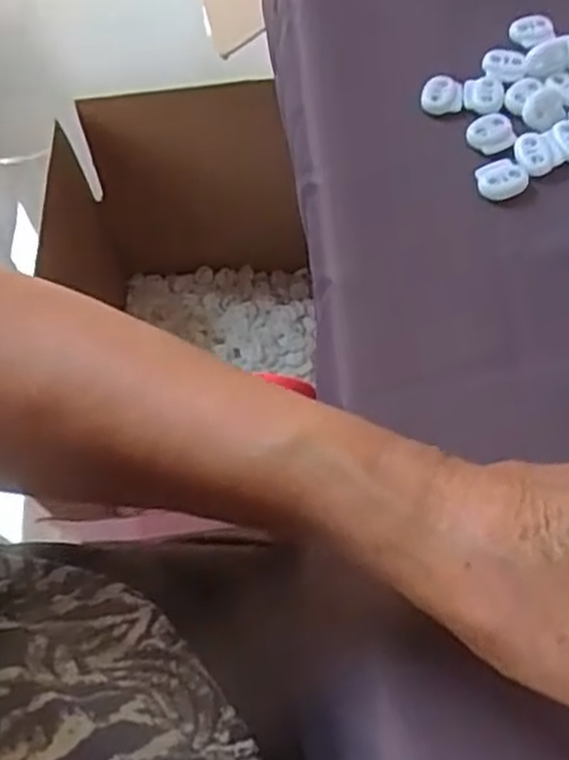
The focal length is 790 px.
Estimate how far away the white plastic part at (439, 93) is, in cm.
37.7
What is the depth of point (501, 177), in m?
0.35
